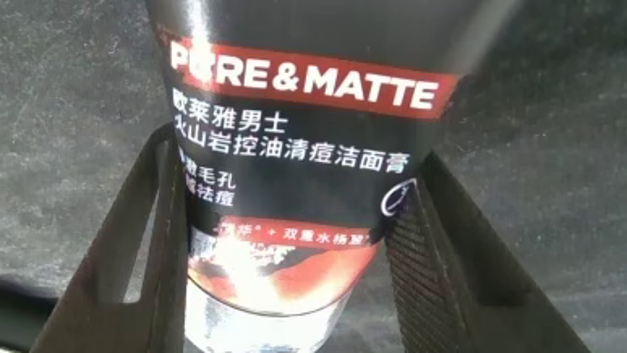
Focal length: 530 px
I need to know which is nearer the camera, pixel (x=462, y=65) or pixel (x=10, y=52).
Pretty sure it's pixel (x=462, y=65).
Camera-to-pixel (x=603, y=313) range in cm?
Somewhere near 22.7 cm.
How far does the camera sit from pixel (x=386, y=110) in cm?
Approximately 8.4 cm.
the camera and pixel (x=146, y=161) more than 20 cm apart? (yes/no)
no
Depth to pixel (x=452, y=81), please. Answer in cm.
8.4 cm from the camera.
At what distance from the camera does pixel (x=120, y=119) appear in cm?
12.6 cm.
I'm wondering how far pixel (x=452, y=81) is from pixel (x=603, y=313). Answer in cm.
Somewhere around 18.4 cm.
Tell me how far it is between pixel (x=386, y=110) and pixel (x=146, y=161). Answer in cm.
4.7 cm
